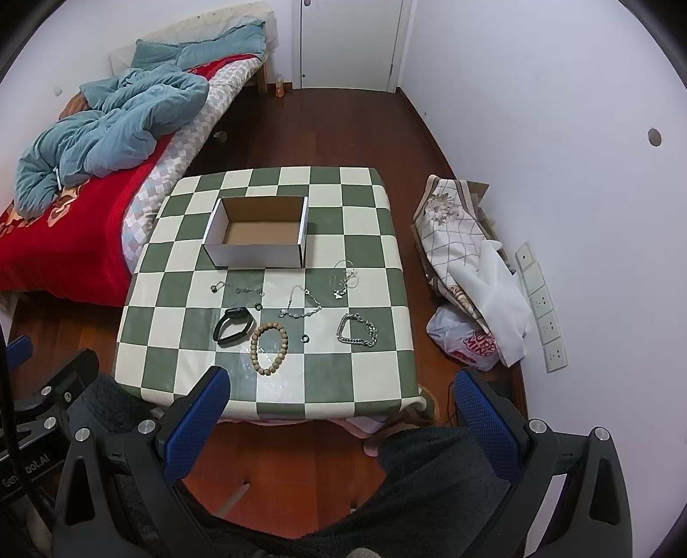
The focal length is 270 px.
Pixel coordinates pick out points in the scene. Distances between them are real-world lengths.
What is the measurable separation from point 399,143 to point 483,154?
701 mm

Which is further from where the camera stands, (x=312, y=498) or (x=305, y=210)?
(x=312, y=498)

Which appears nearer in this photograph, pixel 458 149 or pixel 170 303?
pixel 170 303

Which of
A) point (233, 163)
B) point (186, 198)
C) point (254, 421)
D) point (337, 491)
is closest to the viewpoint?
point (254, 421)

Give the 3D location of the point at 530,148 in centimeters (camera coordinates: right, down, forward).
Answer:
(65.1, -46.7, 68.6)

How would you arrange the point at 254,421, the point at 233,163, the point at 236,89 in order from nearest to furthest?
1. the point at 254,421
2. the point at 236,89
3. the point at 233,163

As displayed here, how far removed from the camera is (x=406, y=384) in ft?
1.322

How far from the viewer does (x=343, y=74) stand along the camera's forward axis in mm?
1889

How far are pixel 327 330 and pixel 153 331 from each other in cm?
33.6

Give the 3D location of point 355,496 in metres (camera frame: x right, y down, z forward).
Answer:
(0.037, 0.661, 0.620)

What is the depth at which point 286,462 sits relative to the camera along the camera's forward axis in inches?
26.00

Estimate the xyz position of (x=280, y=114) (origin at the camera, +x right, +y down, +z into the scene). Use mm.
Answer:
(-464, -1221, 1677)

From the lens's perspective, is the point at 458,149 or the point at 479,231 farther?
the point at 458,149

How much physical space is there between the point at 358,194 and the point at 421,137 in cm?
137.8

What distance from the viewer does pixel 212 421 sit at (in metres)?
0.082

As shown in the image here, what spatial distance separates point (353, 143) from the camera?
59.45 inches

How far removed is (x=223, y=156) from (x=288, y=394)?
1508 millimetres

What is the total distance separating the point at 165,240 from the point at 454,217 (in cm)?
90.7

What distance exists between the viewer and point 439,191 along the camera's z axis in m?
0.871

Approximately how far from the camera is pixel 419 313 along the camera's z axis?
95.7cm

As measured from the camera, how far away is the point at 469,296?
72.2cm

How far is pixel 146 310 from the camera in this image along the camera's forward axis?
0.425 metres

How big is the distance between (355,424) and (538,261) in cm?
76.4
